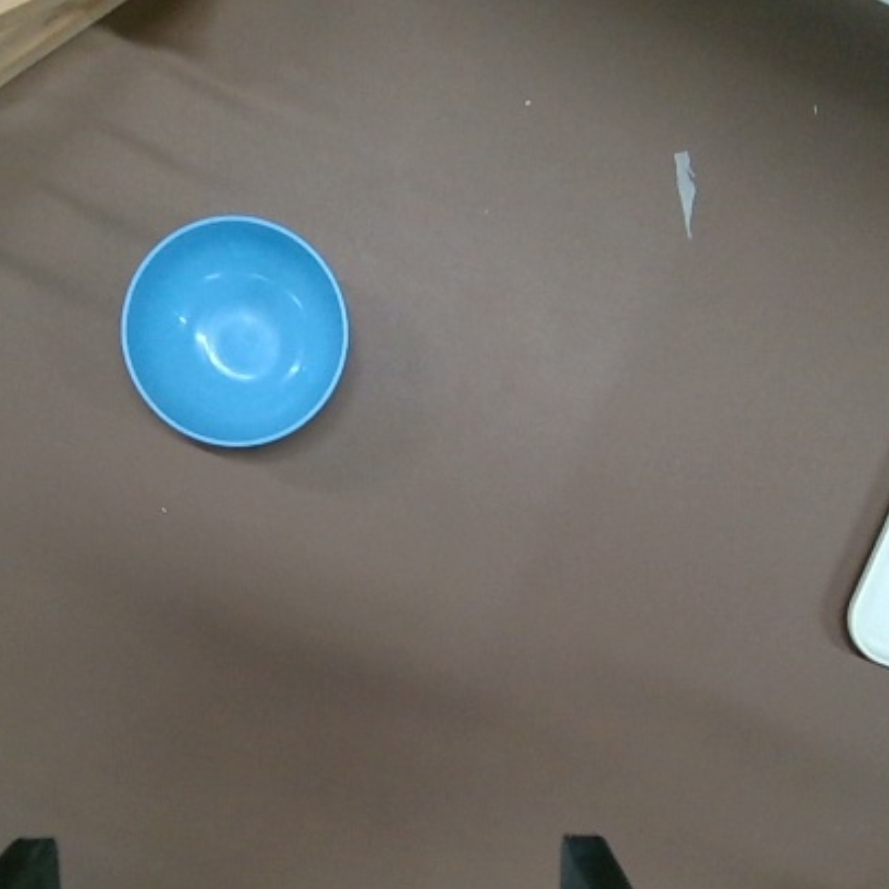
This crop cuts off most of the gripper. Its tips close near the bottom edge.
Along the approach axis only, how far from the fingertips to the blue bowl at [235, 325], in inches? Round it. 15 in from the fingertips.
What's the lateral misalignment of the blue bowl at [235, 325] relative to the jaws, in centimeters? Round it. For the blue bowl at [235, 325]: 7 cm left.
